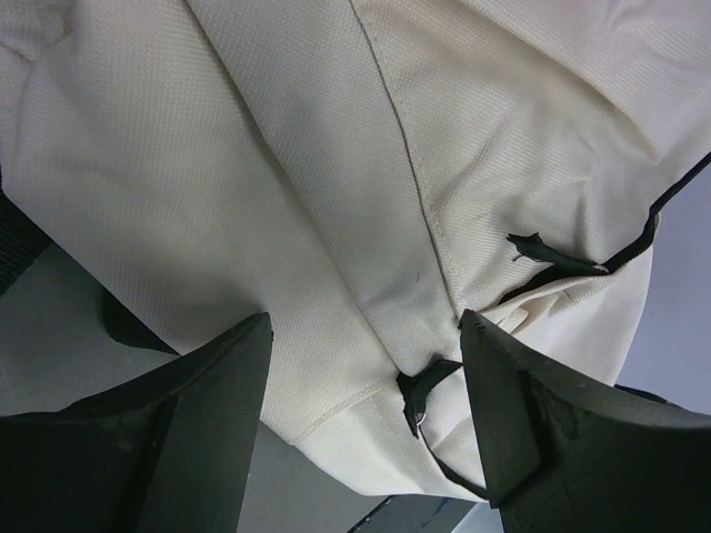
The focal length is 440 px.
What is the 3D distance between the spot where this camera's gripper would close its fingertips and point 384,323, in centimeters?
1.6

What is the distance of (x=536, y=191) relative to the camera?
147 millimetres

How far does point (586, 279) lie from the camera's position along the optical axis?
172mm

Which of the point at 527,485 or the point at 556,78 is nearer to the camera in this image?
the point at 527,485

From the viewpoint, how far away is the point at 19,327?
0.411ft

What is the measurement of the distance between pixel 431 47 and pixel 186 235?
8.3 cm

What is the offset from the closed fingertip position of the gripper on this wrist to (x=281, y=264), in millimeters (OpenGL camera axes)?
(-26, 20, 10)

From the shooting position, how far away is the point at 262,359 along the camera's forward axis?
137 millimetres

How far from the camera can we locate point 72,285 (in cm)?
13.2

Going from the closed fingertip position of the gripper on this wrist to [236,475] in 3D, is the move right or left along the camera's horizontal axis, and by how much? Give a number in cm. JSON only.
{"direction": "left", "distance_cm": 3.3}

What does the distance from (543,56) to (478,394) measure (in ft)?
0.329

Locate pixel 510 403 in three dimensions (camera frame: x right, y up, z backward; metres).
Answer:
(0.033, -0.030, -0.096)

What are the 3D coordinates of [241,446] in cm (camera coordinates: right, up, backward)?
(-3.2, -4.8, -11.5)

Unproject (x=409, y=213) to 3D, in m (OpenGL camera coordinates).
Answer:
(0.015, 0.017, -0.139)

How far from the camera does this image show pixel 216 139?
0.354 ft

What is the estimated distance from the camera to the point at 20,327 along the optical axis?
12.6 centimetres

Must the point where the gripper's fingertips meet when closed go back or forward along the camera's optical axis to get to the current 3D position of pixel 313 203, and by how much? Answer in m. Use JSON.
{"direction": "back", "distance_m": 0.022}

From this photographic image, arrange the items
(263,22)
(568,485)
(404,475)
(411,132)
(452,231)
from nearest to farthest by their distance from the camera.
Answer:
(568,485), (263,22), (411,132), (452,231), (404,475)

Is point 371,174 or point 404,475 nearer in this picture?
point 371,174

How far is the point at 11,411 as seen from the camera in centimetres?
13.0

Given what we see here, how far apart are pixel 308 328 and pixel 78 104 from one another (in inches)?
3.78

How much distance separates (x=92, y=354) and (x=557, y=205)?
0.548ft

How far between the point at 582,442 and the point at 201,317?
10.6 centimetres

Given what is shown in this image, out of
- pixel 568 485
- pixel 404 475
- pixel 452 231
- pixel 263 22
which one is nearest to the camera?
pixel 568 485

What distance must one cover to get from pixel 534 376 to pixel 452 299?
74mm

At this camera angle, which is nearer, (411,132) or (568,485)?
(568,485)

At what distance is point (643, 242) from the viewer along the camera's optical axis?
182 mm
